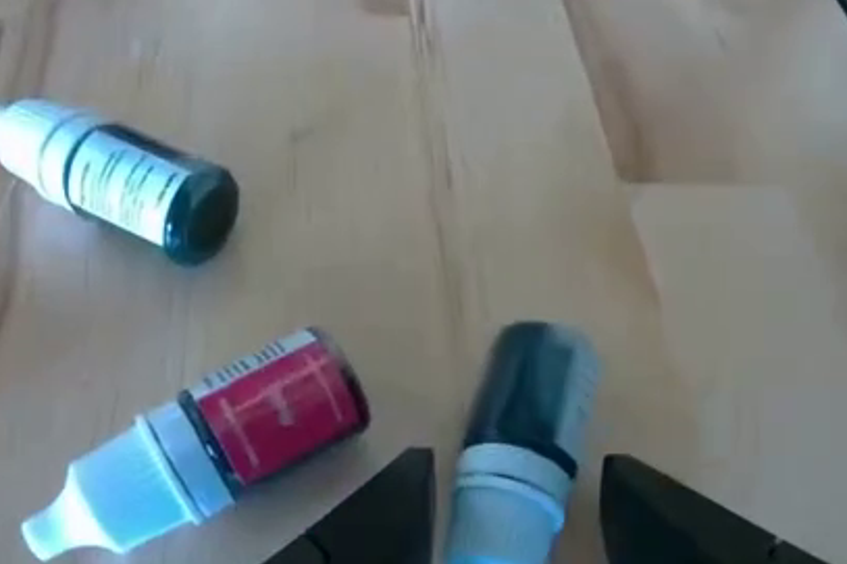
**Question:** Sliding the pale cap located at column 504, row 525 away from the red bottle located at column 246, row 425? Push it right or left, as the camera sees it?
[1] right
[2] left
**Answer:** [1] right

**Question:** To bring the red bottle located at column 246, row 425 and the gripper together by moving only the red bottle located at column 246, row 425, which way should it go in the camera view: left or right?
[1] left
[2] right
**Answer:** [2] right

